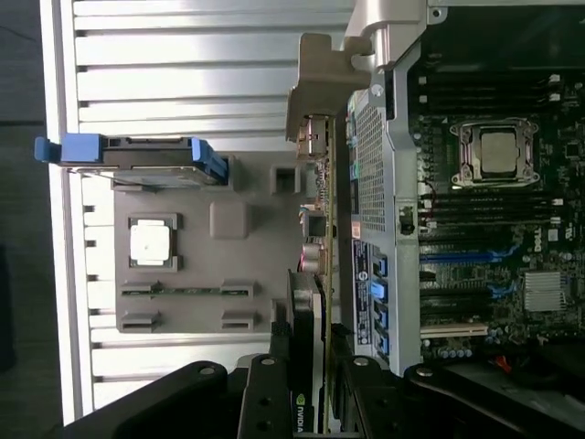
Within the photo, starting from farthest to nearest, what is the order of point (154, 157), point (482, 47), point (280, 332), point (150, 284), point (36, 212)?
point (36, 212), point (150, 284), point (482, 47), point (154, 157), point (280, 332)

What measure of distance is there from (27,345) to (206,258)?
1.410 meters

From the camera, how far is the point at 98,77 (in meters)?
0.413

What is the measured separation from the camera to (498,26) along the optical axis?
0.949 ft

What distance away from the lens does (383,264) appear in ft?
0.913

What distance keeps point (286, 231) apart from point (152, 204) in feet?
0.512

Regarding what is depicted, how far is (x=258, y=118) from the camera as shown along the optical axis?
417 mm

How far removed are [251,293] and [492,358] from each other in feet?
0.890

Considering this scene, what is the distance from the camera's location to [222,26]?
412 mm

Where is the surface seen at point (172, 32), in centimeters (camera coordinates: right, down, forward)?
(-13.8, -22.1, 41.2)

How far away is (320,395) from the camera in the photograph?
133 millimetres

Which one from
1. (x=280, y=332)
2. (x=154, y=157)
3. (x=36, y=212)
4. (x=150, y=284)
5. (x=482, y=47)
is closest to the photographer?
(x=280, y=332)

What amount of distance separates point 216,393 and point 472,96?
420 mm

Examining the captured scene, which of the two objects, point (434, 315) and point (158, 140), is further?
point (434, 315)

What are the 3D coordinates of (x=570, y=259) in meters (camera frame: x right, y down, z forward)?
(0.321, 0.041, 0.409)

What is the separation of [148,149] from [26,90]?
4.982 feet

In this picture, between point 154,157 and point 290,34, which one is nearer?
point 154,157

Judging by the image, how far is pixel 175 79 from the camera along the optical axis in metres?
0.414

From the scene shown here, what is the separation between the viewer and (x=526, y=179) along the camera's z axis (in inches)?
15.87

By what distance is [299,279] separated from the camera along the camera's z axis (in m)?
0.151

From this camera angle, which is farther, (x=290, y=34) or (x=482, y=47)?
(x=290, y=34)

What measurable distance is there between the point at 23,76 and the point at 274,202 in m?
1.502

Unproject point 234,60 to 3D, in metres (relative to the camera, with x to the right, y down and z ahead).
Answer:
(-0.066, -0.188, 0.414)
